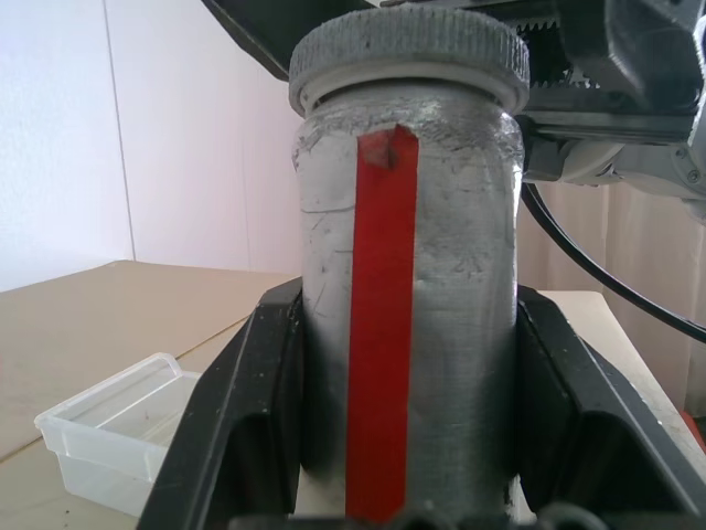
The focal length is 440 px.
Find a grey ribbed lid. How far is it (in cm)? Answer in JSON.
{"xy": [407, 50], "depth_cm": 6.2}
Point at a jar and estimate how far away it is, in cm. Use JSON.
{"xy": [407, 331], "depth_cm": 6.4}
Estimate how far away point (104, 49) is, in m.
0.73
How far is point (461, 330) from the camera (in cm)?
6.6
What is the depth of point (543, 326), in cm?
7.0
